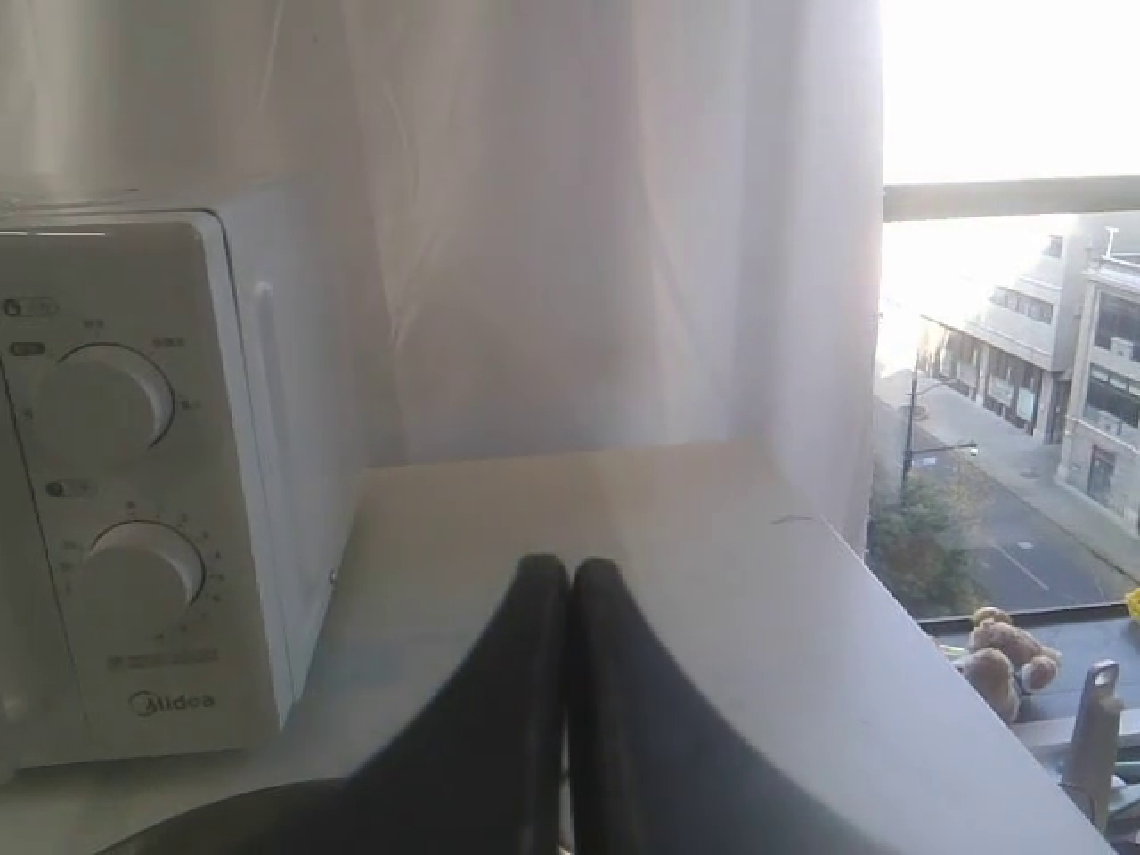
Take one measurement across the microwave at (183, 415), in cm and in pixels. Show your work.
Actual size ≈ 22.5 cm
Opposite edges: (183, 207), (183, 752)
Size in pixels = 752 - 207 = 545 px
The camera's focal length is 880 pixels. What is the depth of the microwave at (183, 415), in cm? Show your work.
Distance = focal length · actual size / size in pixels = 880 · 22.5 / 545 = 36.3 cm
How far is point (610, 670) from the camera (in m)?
0.09
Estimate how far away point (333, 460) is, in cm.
53.3
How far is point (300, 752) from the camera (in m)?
0.39
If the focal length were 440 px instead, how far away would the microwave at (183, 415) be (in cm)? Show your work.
Distance = focal length · actual size / size in pixels = 440 · 22.5 / 545 = 18.2 cm
